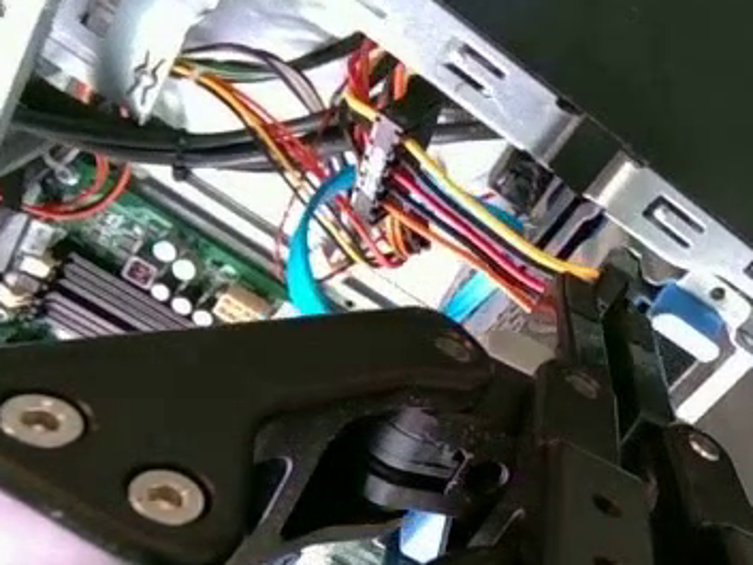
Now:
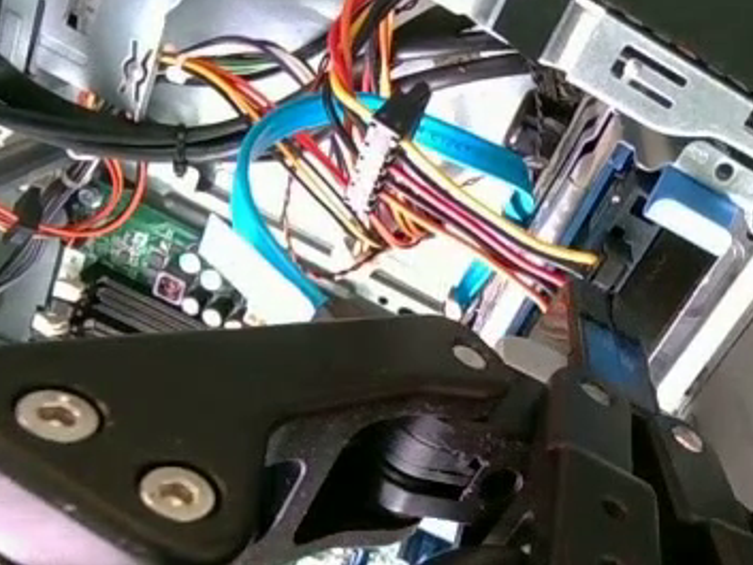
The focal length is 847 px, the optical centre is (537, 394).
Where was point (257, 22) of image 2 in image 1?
[258, 28]
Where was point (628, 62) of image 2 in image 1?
[658, 208]
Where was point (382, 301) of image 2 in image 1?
[349, 304]
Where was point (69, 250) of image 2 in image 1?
[37, 223]
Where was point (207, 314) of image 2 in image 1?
[177, 301]
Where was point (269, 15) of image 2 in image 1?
[270, 22]
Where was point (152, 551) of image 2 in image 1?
on the gripper
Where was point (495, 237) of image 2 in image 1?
moved
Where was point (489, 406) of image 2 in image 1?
moved
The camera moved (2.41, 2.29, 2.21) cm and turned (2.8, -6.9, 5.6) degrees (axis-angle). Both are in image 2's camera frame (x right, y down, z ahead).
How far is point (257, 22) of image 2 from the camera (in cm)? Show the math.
In image 1: (258, 28)
Lens distortion: small
Without the rotation = (258, 28) rotated by (-2.8, 6.9, -5.6) degrees = (341, 110)
Shift in y = 110 − 22 = 88 px
Pixels from centre = 110 − 394 = -284 px
Depth = (focal length × move down − pixels from centre × move ahead) / shift = (847 × 2.29 − (-284) × 2.21) / 88 = (1939.63 − (-627.64)) / 88 = 2567.27 / 88 = 29.2 cm
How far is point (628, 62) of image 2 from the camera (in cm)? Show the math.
In image 1: (658, 208)
Lens distortion: small
Without the rotation = (658, 208) rotated by (-2.8, 6.9, -5.6) degrees = (745, 231)
Shift in y = 231 − 62 = 169 px
Pixels from centre = 231 − 394 = -163 px
Depth = (focal length × move down − pixels from centre × move ahead) / shift = (847 × 2.29 − (-163) × 2.21) / 169 = (1939.63 − (-360.23)) / 169 = 2299.86 / 169 = 13.6 cm
